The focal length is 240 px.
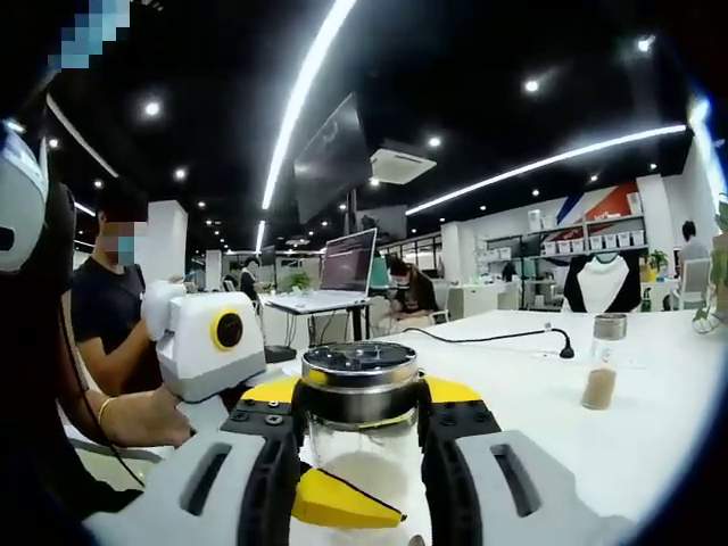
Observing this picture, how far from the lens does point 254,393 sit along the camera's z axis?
8.1 centimetres

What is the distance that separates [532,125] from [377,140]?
2.27 m

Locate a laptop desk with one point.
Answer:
[320,303]

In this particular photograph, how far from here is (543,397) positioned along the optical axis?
0.24 meters

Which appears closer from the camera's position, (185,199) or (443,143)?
(443,143)

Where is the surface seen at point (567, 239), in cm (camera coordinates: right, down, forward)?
(419.9, -68.4, 354.0)

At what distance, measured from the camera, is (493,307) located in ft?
10.61

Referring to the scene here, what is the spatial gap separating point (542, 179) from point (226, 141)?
18.668 ft

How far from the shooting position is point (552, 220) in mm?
3859

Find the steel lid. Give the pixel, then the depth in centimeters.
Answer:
[358, 366], 9.2 centimeters

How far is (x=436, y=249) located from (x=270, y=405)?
5851mm

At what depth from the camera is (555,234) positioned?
379.3 centimetres

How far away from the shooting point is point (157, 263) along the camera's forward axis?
3.26 metres

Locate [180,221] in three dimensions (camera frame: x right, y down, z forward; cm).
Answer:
(-382.4, -108.9, 391.9)

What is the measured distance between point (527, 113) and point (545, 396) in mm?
3372

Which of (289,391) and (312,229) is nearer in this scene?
(289,391)

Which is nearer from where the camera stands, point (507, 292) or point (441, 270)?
point (507, 292)

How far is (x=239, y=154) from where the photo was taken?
2.89 meters

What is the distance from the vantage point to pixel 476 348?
0.54m
